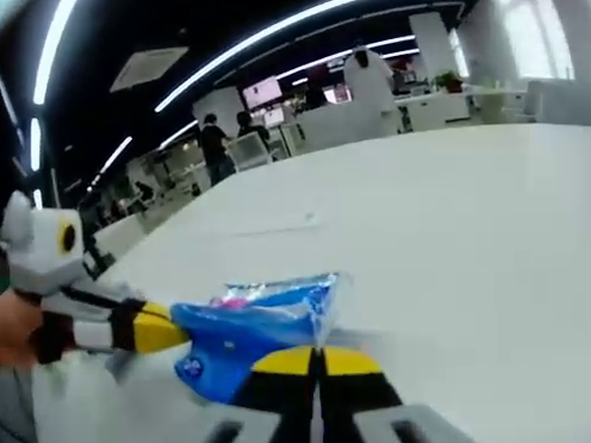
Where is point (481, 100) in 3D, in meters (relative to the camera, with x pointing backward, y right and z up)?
(-2.180, 2.239, 1.558)

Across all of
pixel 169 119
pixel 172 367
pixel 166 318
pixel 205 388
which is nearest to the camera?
pixel 205 388

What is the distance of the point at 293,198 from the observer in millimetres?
522

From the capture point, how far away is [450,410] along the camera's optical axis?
92mm

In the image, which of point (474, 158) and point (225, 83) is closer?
point (474, 158)

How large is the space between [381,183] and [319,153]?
515 millimetres

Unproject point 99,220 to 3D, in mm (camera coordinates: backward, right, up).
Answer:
(-4472, -4537, 106)

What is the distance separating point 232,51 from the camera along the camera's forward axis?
3520mm

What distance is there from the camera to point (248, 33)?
10.204 feet

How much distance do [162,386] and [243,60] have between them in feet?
18.55

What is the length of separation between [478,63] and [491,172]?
499.7cm

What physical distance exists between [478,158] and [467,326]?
1.292 feet

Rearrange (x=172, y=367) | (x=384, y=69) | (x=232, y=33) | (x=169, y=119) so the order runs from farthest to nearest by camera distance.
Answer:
(x=169, y=119), (x=232, y=33), (x=384, y=69), (x=172, y=367)

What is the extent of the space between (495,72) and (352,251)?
478.8 cm

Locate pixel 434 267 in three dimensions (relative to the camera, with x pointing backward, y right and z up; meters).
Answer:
(-0.205, 0.129, -0.042)

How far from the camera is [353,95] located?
2301 millimetres

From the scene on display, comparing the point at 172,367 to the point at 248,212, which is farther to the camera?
the point at 248,212

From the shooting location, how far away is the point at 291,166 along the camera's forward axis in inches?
33.51

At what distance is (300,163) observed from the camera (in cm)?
83.7

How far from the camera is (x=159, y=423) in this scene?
0.463 ft

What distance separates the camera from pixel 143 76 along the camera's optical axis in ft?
8.67

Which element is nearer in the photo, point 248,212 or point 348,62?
point 248,212

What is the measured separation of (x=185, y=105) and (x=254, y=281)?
6009mm
